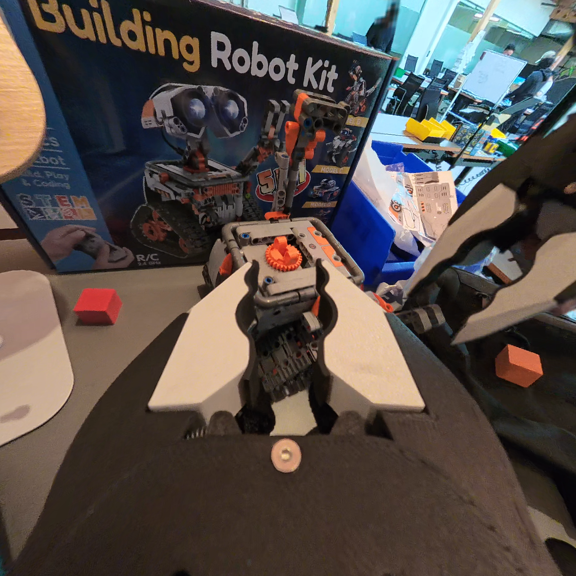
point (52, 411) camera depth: 7.2 inches.
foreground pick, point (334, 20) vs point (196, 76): Point (196, 76).
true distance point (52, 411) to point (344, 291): 9.3 inches.
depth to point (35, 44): 5.6 inches.
